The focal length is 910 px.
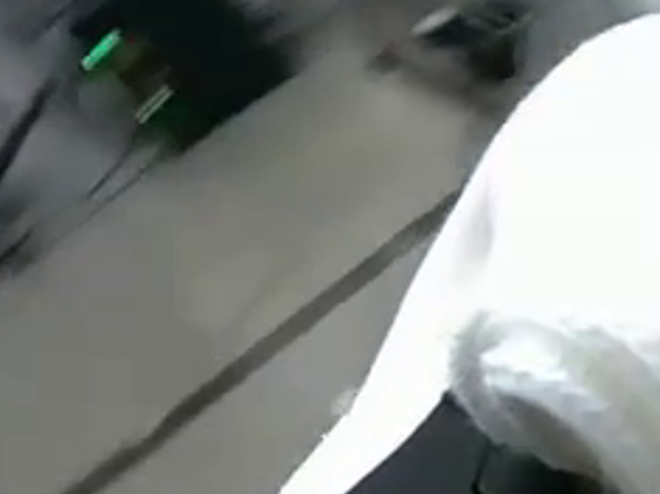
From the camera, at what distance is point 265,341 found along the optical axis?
7.222 ft

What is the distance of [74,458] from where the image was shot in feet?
7.684

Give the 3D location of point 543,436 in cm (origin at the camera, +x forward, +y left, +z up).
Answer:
(6.7, -1.6, -1.4)

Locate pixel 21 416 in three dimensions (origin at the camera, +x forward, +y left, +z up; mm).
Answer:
(2638, 791, -443)

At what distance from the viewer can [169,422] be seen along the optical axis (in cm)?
222.7

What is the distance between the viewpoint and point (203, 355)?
2.313 meters

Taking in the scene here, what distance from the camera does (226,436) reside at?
2047 mm

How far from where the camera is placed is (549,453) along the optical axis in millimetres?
66

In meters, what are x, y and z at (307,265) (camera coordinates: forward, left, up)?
(2.309, 0.043, -0.043)

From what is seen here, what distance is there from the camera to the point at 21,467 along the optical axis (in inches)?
97.26

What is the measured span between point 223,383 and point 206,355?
0.442ft

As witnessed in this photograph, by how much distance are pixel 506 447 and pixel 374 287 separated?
2020 mm

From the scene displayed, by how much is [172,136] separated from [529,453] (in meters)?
3.125

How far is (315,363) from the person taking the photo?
2031 millimetres

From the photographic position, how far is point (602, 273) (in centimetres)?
7.6
